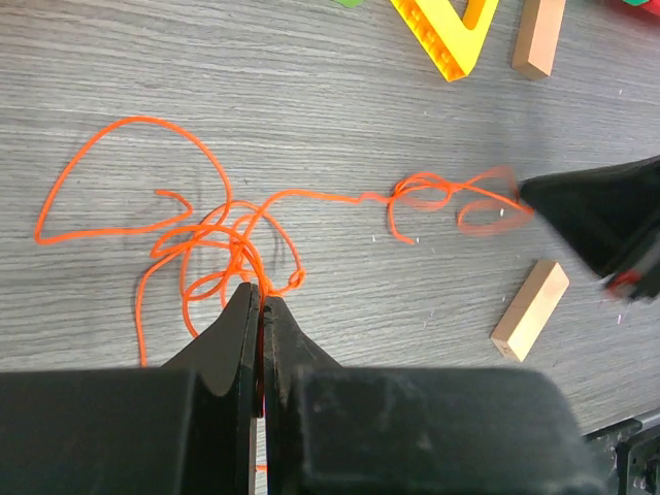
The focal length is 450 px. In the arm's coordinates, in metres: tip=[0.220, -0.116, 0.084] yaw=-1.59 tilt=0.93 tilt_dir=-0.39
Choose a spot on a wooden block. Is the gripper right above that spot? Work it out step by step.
Wooden block: at (523, 320)
Spot straight below the gripper: (196, 282)
Error right in the image ~ 0.233 m
Error up in the image ~ -0.037 m
Image right, in the arm's axes = (cos(yaw), sin(yaw)) = (cos(-1.59), sin(-1.59)) = (-0.019, -1.000)
Image up, in the arm's axes = (-sin(yaw), cos(yaw)) = (1.000, -0.019)
Move = error right * image right + error up * image up = 0.233 * (-0.019, -1.000) + (-0.037) * (1.000, -0.019) = (-0.041, -0.232) m
Target = tip + move = (0.220, -0.116) + (-0.041, -0.232) = (0.179, -0.348) m
Length of the move = sqrt((-0.041)**2 + (-0.232)**2) = 0.236 m
Lined up (within 0.02 m)? 0.236 >= 0.02, so no
